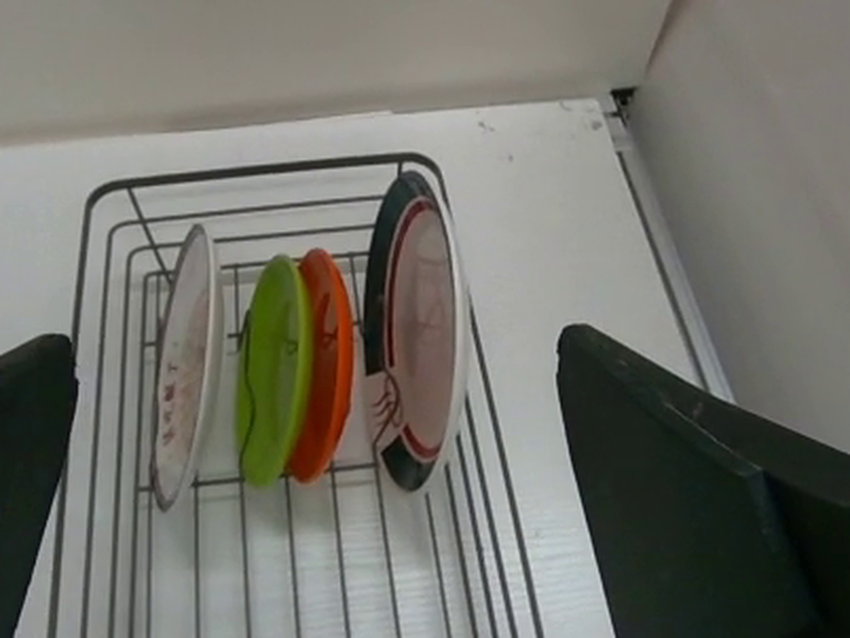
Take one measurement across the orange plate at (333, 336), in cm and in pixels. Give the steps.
Physical span ≈ 13.5 cm
Edge pixels: (317, 477), (330, 256)
Span in the image = sqrt((330 - 317)^2 + (477 - 256)^2) = 221 px
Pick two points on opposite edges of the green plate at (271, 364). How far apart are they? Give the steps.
Physical span ≈ 14.6 cm
Edge pixels: (265, 485), (284, 256)
Span in the image = sqrt((284 - 265)^2 + (485 - 256)^2) = 230 px
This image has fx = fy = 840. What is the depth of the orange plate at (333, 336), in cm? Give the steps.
Depth = focal length * physical span / span in the image = 840 * 13.5 / 221 = 51.3 cm
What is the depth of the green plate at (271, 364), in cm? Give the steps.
Depth = focal length * physical span / span in the image = 840 * 14.6 / 230 = 53.3 cm
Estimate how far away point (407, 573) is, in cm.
53.5
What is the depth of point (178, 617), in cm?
52.7
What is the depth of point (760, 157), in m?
0.602
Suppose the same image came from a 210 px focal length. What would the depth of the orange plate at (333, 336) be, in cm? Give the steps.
Depth = focal length * physical span / span in the image = 210 * 13.5 / 221 = 12.8 cm
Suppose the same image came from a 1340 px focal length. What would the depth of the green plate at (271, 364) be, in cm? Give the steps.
Depth = focal length * physical span / span in the image = 1340 * 14.6 / 230 = 85.1 cm
